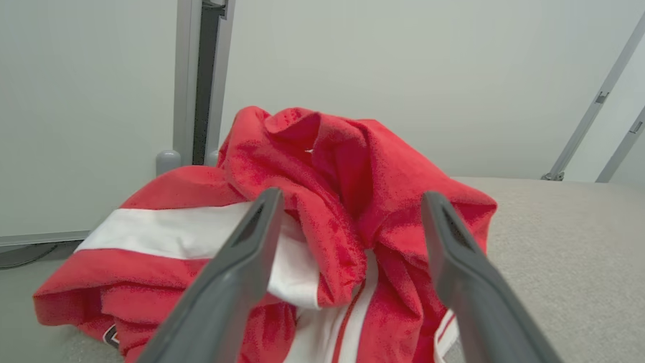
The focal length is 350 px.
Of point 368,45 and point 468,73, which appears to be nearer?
point 368,45

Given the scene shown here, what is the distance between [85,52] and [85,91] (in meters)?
0.06

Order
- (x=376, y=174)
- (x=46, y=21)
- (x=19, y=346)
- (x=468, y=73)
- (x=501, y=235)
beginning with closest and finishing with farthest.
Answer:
1. (x=376, y=174)
2. (x=501, y=235)
3. (x=46, y=21)
4. (x=19, y=346)
5. (x=468, y=73)

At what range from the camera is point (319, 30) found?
0.60m

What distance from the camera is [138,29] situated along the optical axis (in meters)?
0.51

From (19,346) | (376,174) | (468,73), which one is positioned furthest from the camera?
(468,73)

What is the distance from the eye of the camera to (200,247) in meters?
0.19

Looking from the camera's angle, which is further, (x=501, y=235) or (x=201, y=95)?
(x=201, y=95)

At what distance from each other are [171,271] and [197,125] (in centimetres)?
47.5

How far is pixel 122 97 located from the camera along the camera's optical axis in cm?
54.9

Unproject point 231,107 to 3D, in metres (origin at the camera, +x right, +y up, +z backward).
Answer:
(-0.156, 0.126, -0.618)

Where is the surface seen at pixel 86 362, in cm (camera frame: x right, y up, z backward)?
(-13.9, -10.7, -21.4)

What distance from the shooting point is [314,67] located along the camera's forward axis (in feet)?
2.07

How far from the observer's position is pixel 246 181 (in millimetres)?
178

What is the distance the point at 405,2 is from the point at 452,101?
0.873ft

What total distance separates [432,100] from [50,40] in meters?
0.67

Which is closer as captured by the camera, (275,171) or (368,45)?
(275,171)

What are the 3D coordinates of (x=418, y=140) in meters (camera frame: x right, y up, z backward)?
(0.226, 0.098, -0.816)

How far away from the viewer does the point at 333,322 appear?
6.64 inches

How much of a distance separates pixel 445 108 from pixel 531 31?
26.4cm

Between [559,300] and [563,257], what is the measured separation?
0.237 ft

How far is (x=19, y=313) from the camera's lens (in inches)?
23.26

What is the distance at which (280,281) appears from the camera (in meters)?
0.15
